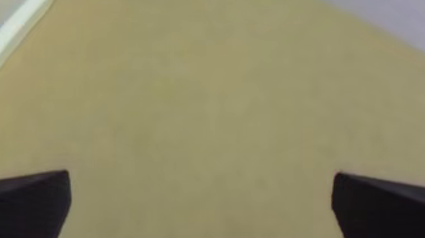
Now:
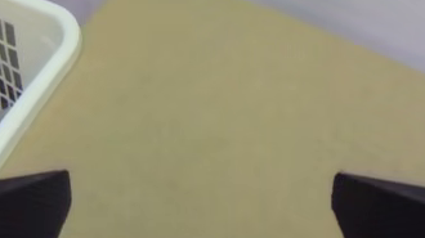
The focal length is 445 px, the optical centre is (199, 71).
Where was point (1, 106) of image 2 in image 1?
out of view
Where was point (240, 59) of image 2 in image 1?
[220, 15]
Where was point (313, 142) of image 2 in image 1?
[293, 102]
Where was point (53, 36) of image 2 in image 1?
out of view
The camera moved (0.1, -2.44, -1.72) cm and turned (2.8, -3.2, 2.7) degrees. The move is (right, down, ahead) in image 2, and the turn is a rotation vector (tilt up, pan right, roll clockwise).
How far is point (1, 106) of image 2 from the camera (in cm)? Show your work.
In image 1: out of view, so can't triangulate
Depth by eye: about 62.1 cm
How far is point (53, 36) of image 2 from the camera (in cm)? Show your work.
In image 1: out of view, so can't triangulate
Depth by eye: about 46.4 cm
